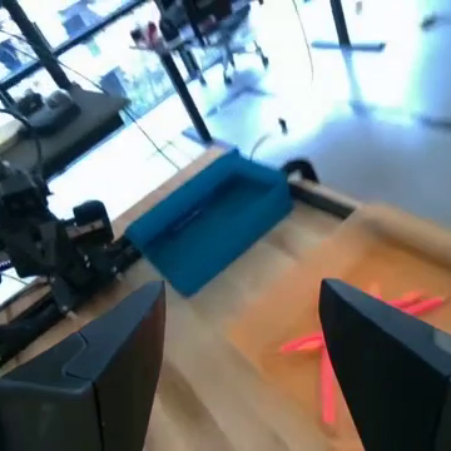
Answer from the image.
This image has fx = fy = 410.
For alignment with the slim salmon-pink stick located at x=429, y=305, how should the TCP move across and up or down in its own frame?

23.6 cm right / 18.8 cm down

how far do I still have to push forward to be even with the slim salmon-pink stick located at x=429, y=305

Roughly 30.3 cm

